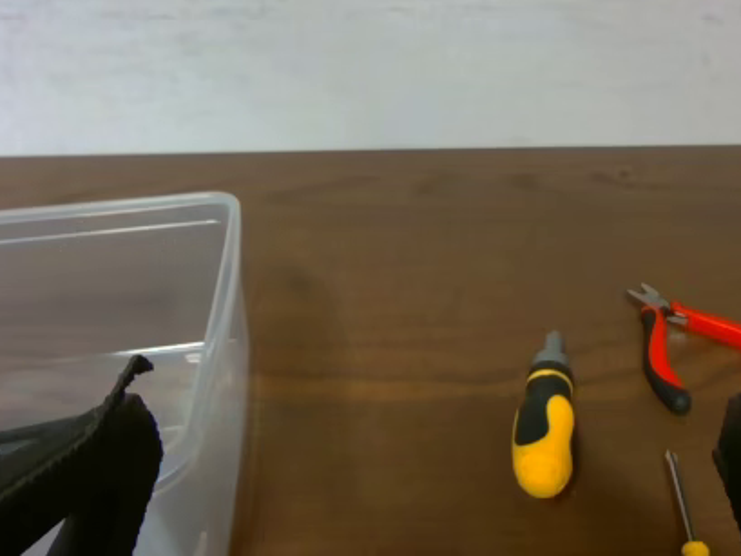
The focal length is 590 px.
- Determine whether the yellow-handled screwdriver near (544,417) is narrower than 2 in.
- Yes
